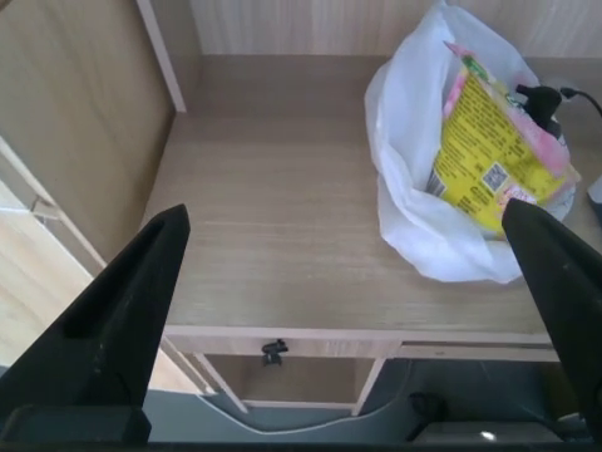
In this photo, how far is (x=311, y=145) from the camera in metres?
0.550

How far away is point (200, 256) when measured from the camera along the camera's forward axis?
18.08 inches

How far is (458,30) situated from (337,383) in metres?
0.727

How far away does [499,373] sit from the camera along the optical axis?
103.0 centimetres

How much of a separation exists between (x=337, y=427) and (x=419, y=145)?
0.769 m

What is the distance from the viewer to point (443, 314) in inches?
16.39

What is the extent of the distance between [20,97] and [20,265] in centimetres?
21.9

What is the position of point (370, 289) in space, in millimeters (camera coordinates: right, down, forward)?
(70, 66, 433)

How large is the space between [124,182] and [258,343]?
24.4cm

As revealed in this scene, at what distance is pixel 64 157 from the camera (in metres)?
0.390

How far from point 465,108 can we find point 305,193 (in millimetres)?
198

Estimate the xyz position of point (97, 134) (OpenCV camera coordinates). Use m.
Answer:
(-0.213, -0.094, 0.438)

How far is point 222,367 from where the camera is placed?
0.716m

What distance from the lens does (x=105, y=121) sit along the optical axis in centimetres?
45.1

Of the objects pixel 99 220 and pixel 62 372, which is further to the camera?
pixel 99 220

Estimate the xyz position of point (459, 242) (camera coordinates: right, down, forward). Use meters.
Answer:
(0.153, 0.017, 0.408)

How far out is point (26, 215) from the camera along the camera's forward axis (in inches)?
14.62

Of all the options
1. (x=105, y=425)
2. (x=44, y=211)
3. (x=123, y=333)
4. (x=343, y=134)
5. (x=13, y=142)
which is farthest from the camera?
(x=343, y=134)

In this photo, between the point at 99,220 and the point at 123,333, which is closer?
the point at 123,333

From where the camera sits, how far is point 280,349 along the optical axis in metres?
0.451

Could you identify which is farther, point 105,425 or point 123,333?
point 123,333

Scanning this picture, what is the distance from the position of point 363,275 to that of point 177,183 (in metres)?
0.251

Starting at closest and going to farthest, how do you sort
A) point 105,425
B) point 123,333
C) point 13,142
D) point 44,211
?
point 105,425
point 123,333
point 13,142
point 44,211
